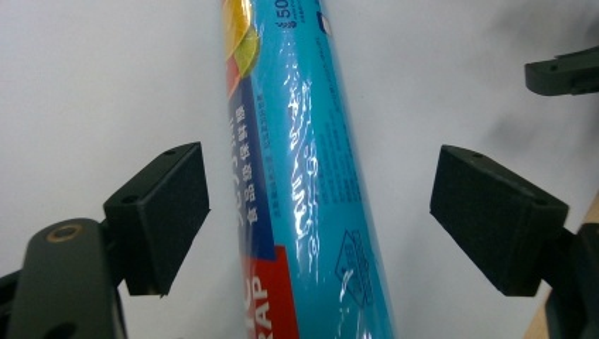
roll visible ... Yes.
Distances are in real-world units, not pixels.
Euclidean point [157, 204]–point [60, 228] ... 2.1cm.
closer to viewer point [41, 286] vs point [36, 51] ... Point [41, 286].
